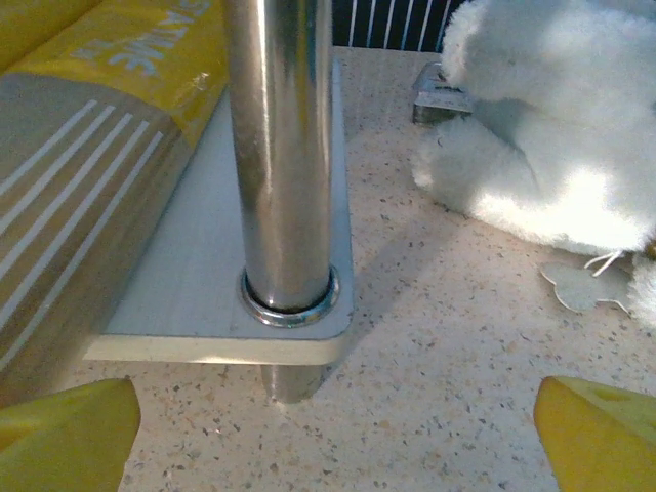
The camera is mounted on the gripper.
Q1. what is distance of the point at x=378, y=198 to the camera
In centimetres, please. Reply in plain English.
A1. The camera is separated from the point at x=378, y=198 by 26 centimetres.

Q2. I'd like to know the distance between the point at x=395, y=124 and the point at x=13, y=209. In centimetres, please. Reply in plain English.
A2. A straight line from the point at x=395, y=124 to the point at x=13, y=209 would be 27 centimetres long.

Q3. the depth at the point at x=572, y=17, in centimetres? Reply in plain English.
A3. Along the camera's viewing axis, the point at x=572, y=17 is 17 centimetres out.

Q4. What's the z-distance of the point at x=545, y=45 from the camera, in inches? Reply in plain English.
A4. The range from the camera to the point at x=545, y=45 is 7 inches.

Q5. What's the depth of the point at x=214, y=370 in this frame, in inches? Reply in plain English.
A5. The point at x=214, y=370 lies at roughly 7 inches from the camera.

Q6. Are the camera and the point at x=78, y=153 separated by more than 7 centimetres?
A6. yes

